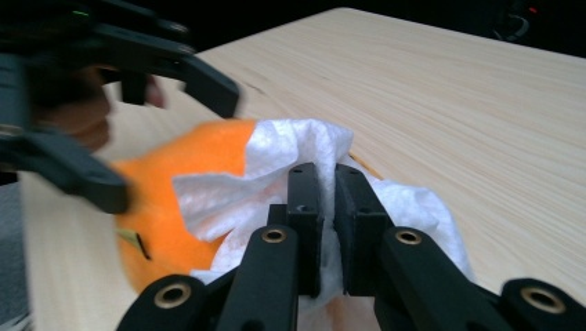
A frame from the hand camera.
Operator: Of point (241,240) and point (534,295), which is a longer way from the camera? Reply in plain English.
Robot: Between point (241,240) and point (534,295), the more distant from the lens is point (241,240).
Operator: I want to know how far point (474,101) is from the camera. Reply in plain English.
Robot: Point (474,101) sits 323 mm from the camera.
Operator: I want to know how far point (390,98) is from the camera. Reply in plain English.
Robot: Point (390,98) lies at roughly 341 mm from the camera.
